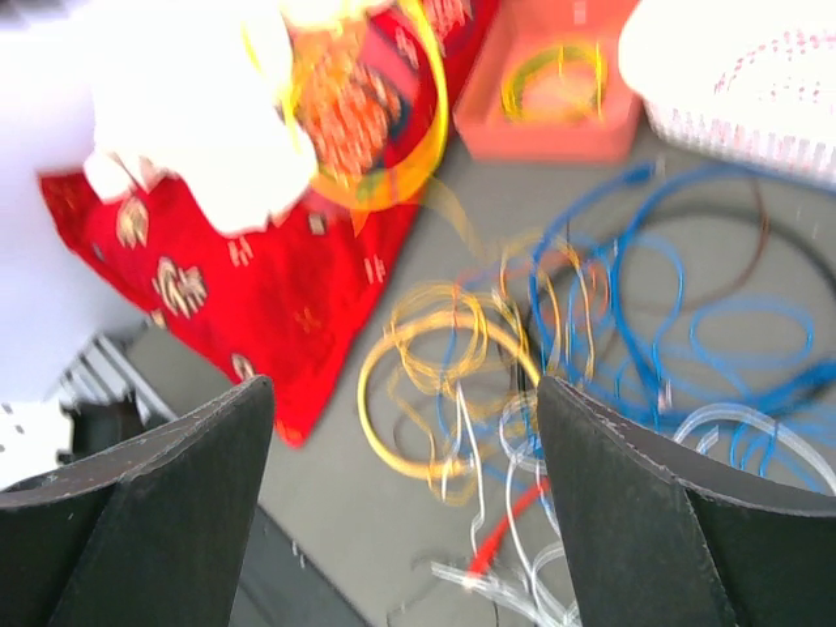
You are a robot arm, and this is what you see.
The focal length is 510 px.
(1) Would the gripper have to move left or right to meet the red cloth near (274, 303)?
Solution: left
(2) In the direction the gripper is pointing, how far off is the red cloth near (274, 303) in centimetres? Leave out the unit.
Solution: 27
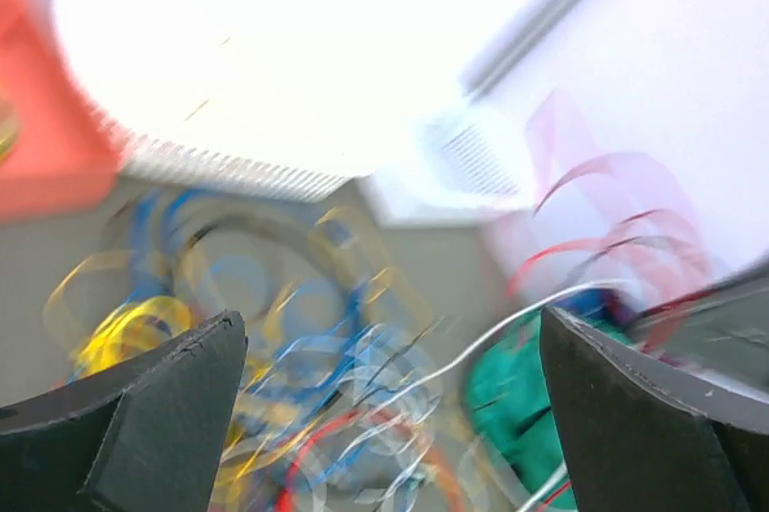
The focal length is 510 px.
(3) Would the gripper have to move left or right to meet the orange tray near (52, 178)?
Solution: left
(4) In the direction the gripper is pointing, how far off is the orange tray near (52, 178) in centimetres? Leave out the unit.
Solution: 21
